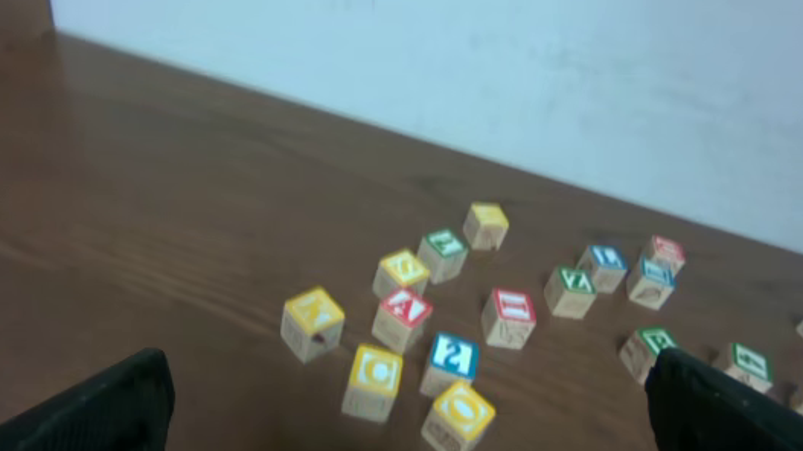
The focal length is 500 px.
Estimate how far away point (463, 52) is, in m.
0.566
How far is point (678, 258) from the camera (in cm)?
48.7
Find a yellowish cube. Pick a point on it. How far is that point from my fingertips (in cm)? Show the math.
Where the fingertips would meet: at (400, 378), depth ≈ 9.5 cm
Yellowish cube: at (313, 323), depth ≈ 31.7 cm
Ahead = object depth - fingertip depth = 31.7 - 9.5 = 22.2 cm
Right of the fingertips ≈ -5.8 cm
Down from the fingertips ≈ 4.3 cm
Total distance = √(ahead² + right² + down²) = √(22.2² + (-5.8)² + 4.3²) = 23.3 cm
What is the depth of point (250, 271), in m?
0.382
